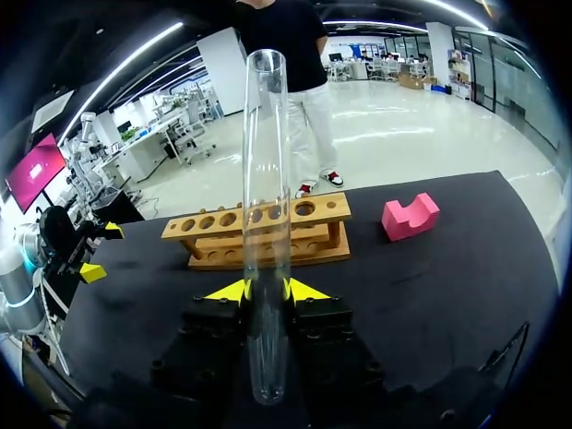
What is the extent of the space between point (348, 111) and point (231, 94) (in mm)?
2989

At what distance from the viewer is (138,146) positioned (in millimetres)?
2655

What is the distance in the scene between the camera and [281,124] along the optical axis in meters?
0.08

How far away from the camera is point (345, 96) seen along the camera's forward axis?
3.57m

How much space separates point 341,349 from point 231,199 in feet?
5.95

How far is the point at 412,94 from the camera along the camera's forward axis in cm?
332.6

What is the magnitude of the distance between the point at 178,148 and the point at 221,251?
3.57 meters

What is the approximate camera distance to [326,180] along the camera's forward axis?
1677 millimetres

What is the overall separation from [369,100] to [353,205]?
4.00 m

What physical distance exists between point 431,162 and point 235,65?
4.54 meters

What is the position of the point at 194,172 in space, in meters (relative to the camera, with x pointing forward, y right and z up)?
(2.464, -1.273, 0.592)

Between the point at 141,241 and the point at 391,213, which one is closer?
the point at 391,213

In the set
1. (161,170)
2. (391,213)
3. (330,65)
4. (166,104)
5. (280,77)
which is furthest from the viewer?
(330,65)

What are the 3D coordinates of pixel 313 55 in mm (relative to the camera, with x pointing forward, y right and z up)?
(880, 184, 953)

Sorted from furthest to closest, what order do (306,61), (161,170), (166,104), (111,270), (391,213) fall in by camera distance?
(166,104) → (161,170) → (306,61) → (111,270) → (391,213)

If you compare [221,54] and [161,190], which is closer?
[161,190]

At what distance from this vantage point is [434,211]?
0.21 m

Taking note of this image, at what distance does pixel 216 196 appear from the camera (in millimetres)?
1883

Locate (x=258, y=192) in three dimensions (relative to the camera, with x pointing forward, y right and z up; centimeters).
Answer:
(8.3, -1.2, 1.0)

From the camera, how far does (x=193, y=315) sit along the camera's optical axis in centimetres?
6.6

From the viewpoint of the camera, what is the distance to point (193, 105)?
2544mm

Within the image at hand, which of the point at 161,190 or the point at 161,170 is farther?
the point at 161,170

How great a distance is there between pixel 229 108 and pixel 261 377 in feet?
17.40
